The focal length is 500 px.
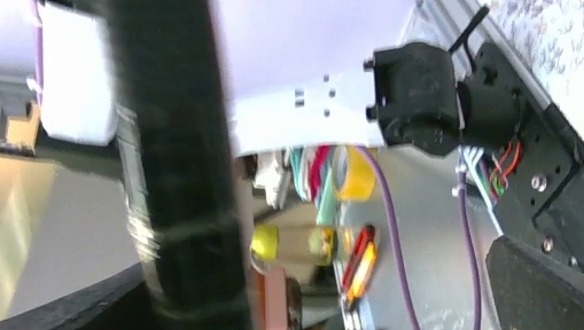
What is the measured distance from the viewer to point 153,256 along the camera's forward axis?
0.083 metres

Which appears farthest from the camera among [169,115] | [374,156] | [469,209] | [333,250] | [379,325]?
[333,250]

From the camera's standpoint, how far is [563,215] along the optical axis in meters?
0.389

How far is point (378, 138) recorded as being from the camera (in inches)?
16.80

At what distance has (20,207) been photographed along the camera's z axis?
316.3 centimetres

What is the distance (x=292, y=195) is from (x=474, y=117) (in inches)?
43.30

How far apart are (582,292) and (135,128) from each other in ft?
0.279

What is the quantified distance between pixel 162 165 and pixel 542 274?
8.2cm

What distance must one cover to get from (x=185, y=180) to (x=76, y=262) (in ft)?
7.902

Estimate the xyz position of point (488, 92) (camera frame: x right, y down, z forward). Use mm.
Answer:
(179, -67, 438)

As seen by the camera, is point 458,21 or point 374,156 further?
point 374,156

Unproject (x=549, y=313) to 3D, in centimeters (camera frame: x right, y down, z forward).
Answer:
(5.4, 3.1, 9.8)

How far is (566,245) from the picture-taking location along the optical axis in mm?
378

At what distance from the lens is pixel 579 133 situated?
38.2 cm

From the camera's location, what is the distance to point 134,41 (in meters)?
0.072

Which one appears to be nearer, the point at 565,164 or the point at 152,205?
the point at 152,205

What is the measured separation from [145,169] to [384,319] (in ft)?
2.267

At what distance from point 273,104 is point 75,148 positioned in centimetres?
17.0

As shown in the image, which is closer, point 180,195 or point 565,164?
point 180,195

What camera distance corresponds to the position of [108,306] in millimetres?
94

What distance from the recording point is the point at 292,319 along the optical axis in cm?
192.5

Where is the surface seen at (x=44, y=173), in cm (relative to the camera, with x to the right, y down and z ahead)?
(-140.8, 5.4, 300.8)

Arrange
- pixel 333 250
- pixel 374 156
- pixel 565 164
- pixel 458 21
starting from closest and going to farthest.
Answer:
1. pixel 565 164
2. pixel 458 21
3. pixel 374 156
4. pixel 333 250
